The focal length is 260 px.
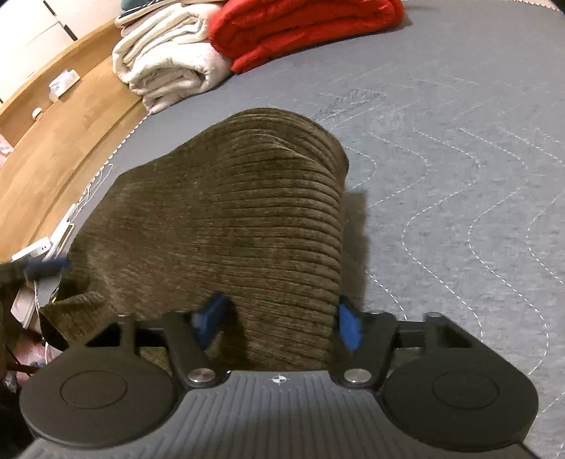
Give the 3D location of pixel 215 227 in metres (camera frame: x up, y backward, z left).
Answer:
(0.005, -0.147, 0.037)

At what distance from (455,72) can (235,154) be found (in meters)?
0.385

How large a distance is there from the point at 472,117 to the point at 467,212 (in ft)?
0.490

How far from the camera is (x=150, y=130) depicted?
34.15 inches

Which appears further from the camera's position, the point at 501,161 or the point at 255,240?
the point at 501,161

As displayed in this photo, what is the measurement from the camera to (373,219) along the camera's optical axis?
215 mm

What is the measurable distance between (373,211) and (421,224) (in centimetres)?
4.6

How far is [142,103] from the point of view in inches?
40.24

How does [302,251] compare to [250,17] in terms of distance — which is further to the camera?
[250,17]

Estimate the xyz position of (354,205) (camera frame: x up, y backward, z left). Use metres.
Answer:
(0.029, -0.234, -0.068)

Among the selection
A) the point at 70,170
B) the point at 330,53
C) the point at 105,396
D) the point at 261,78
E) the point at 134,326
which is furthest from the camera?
the point at 70,170

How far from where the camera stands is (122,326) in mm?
76

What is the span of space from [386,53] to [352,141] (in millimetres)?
311

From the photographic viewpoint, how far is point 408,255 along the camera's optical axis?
0.181 meters

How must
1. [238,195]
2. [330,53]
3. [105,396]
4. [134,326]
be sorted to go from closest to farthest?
[105,396], [134,326], [238,195], [330,53]

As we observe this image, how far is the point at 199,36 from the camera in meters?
0.665

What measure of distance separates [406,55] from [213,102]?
0.530 meters

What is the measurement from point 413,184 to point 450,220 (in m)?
0.054

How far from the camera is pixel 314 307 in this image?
11.4 cm

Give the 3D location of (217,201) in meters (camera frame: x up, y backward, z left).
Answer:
(0.021, -0.151, 0.037)

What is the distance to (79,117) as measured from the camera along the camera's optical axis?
796 mm

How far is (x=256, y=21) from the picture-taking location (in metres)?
0.546

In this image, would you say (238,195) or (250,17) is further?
(250,17)
